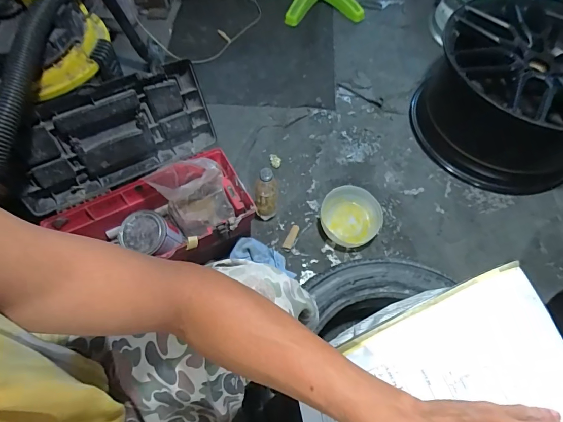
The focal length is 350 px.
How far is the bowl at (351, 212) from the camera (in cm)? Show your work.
Endpoints: (348, 185), (348, 248)
Real size ≈ 16.6 cm
Apparent size = 248 − 185 = 63 px
Distance from the camera = focal length × real size / apparent size = 350 × 16.6 / 63 = 92.2 cm
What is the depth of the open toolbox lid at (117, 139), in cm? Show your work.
Endpoints: (19, 203), (213, 125)
Real size ≈ 45.9 cm
Apparent size = √((213 − 19)² + (203 − 125)²) = 209 px
Distance from the camera = focal length × real size / apparent size = 350 × 45.9 / 209 = 76.9 cm
